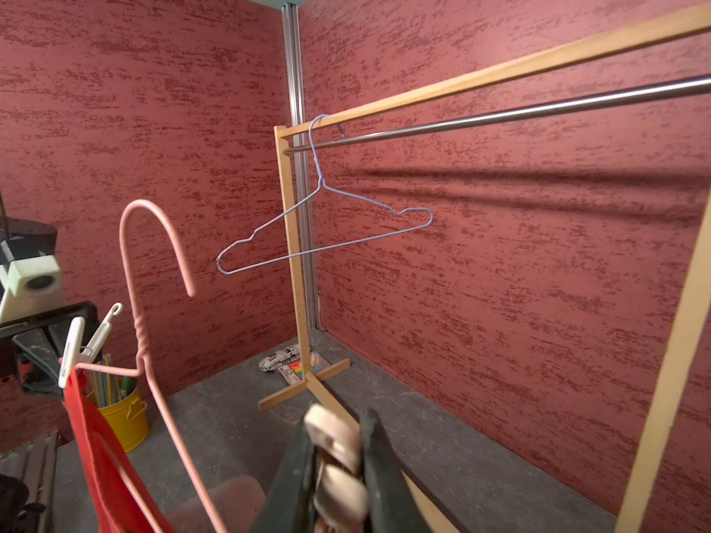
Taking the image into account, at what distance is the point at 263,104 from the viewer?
0.837 metres

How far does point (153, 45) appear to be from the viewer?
640 millimetres

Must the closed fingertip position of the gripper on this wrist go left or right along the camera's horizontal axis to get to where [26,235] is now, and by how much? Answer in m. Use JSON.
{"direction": "left", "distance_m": 0.328}

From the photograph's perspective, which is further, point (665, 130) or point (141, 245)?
point (141, 245)

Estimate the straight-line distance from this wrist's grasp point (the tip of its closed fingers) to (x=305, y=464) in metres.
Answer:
0.033

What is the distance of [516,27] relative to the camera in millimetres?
463

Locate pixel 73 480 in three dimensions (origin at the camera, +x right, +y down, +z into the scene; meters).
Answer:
(-0.553, 0.392, 0.554)

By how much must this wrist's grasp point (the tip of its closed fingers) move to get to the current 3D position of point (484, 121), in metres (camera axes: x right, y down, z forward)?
(0.124, -0.173, 0.187)

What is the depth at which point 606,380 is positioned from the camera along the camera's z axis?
0.490m

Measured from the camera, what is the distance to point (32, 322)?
0.282 m

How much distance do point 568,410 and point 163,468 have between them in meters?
0.761

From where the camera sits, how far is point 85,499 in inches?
20.64

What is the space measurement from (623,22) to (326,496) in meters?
0.569

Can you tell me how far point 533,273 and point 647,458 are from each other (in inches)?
12.57

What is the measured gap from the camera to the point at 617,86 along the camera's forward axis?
40.4 cm

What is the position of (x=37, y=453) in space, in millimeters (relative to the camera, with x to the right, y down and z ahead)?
(-689, 377, 604)

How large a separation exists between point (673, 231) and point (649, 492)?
305 mm

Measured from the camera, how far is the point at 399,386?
800mm

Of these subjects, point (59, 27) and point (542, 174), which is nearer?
point (542, 174)

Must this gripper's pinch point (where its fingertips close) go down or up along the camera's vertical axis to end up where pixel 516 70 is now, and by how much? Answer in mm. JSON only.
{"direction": "up", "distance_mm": 197}

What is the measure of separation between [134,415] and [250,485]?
0.358 metres

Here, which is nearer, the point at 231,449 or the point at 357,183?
the point at 231,449

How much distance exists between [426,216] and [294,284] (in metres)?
0.329

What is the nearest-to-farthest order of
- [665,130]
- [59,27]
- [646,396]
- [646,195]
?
[665,130] < [646,195] < [646,396] < [59,27]

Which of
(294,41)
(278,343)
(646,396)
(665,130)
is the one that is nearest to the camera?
(665,130)

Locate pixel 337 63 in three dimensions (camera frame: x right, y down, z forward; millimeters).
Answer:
(-46, -477, 743)

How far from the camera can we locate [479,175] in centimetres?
55.3
